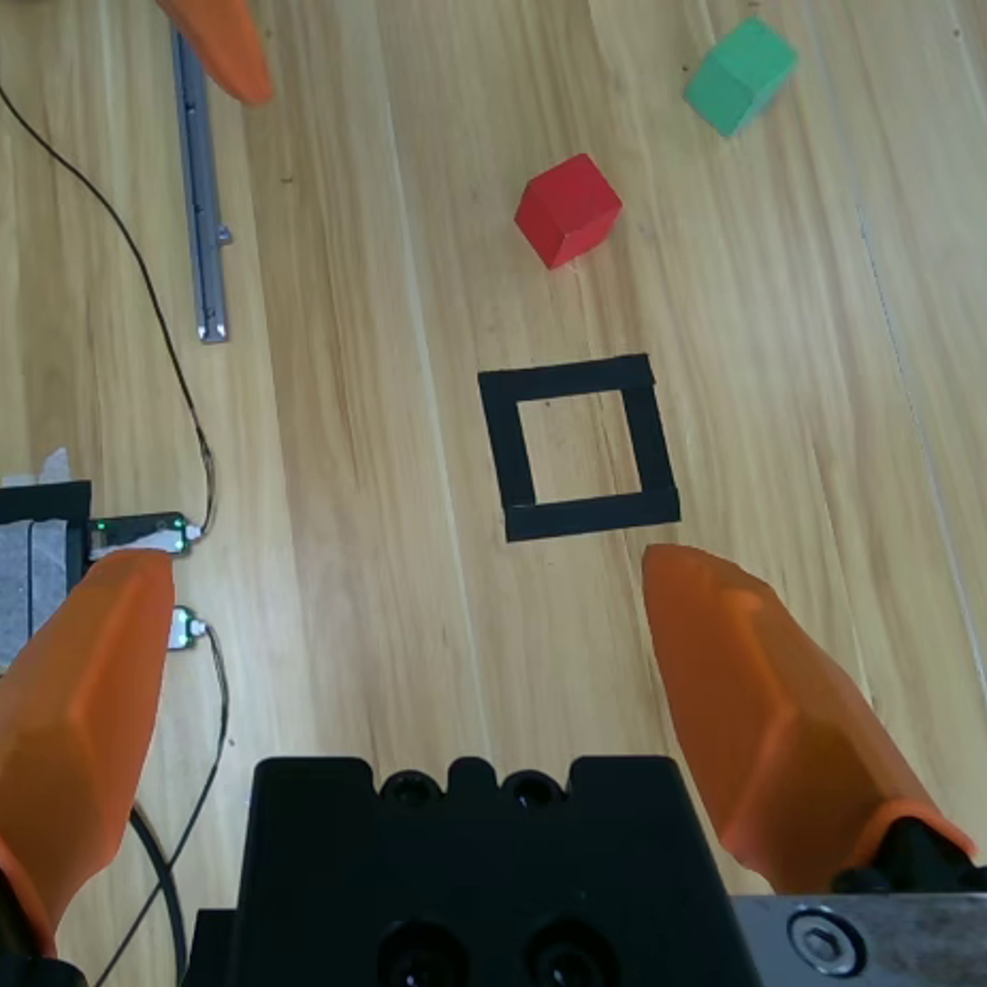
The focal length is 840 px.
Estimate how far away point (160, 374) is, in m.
0.48
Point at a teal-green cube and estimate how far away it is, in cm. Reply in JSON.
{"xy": [749, 65], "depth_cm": 48.8}
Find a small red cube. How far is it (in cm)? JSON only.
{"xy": [570, 207], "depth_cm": 46.7}
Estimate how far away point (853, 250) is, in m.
0.51
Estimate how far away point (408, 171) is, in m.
0.51
